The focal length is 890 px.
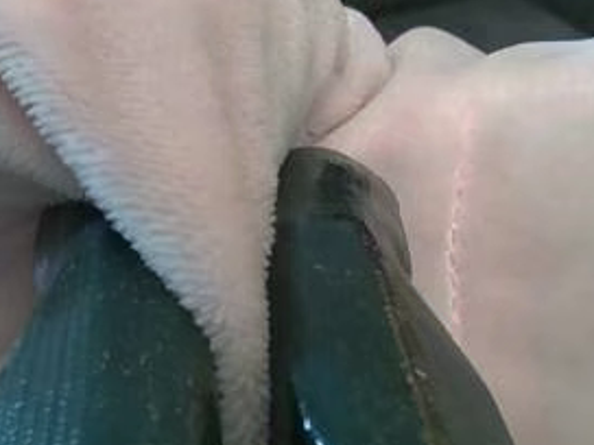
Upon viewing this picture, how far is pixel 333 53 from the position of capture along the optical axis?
0.358 feet

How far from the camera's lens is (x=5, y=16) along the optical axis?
0.222 ft

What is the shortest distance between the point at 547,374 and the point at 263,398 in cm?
5.4

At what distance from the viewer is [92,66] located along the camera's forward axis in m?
0.067

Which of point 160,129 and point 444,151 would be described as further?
point 444,151

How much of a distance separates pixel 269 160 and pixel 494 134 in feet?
0.177

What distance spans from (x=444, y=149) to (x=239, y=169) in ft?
0.173

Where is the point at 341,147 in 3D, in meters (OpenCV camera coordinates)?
(0.005, -0.009, 0.110)

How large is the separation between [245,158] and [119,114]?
11 millimetres

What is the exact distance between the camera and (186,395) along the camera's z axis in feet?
0.190

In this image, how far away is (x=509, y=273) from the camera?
0.368 feet

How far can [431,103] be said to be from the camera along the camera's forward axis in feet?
0.398

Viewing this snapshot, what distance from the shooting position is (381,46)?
12.5 cm

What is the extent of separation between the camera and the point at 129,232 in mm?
65

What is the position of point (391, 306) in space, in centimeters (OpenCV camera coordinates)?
(0.6, 0.6, 6.6)

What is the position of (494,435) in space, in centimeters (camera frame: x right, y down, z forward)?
(1.3, 1.4, 6.3)

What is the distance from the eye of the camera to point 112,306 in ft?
0.200

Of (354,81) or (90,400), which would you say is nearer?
(90,400)
